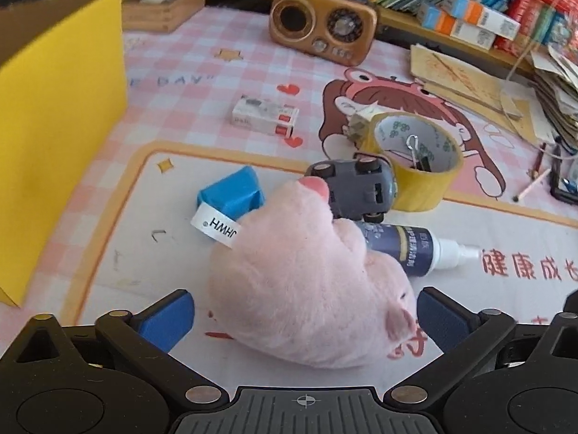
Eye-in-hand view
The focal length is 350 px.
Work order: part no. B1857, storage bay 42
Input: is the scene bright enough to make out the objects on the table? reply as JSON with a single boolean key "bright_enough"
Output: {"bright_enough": true}
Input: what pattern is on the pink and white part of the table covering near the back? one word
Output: Checkered
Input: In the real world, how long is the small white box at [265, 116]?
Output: 57 millimetres.
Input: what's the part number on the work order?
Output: Part no. B1857
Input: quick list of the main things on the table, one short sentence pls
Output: There's a pink plush toy, a grey toy car, a blue block, a roll of yellow tape, a dark bottle with a white tip, a small white box and a brown retro-style radio or speaker.
